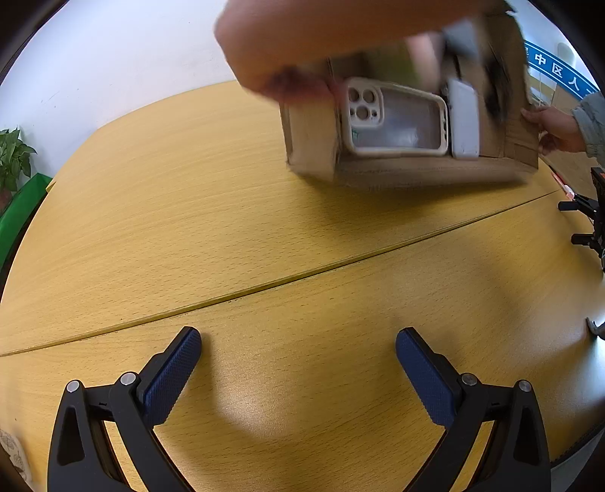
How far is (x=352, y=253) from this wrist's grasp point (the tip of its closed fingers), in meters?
0.049

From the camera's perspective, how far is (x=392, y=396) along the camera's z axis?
0.287 feet

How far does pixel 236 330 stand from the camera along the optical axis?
10.4 centimetres

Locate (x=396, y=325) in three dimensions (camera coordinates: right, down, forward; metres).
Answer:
(0.048, 0.034, 0.108)

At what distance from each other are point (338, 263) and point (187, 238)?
9.6cm

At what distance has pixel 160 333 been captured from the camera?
3.94 inches

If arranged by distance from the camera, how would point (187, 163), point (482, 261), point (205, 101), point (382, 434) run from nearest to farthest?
point (382, 434)
point (482, 261)
point (187, 163)
point (205, 101)

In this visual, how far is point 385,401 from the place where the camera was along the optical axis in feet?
0.283

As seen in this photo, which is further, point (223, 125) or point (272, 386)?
point (223, 125)

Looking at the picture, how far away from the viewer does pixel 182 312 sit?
110 millimetres

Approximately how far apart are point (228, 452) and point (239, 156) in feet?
0.739

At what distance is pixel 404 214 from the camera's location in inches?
6.19

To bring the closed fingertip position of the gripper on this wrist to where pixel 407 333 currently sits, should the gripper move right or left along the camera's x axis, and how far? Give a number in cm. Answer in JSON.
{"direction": "right", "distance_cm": 4.7}

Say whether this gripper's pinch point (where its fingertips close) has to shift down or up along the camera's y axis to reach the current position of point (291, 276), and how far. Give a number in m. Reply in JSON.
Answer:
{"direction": "up", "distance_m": 0.025}

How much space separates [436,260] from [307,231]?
86mm

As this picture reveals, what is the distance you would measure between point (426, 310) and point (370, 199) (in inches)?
3.62

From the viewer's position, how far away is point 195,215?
0.150 meters

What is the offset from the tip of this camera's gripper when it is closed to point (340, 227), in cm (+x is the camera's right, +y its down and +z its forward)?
(2.5, -5.5, 1.6)

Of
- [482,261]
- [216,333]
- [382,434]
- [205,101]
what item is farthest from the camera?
[205,101]

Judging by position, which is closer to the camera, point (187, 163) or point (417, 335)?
point (417, 335)

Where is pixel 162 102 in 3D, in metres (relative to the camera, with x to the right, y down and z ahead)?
(-0.385, -0.434, 0.448)

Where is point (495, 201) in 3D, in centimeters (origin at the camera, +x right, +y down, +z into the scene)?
(21.0, -6.1, 17.9)

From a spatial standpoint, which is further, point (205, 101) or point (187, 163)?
point (205, 101)

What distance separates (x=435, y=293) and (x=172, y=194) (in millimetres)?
205

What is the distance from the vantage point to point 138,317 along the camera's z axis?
4.09 inches

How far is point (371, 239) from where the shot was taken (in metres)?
0.141

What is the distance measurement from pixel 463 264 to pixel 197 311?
0.550 ft
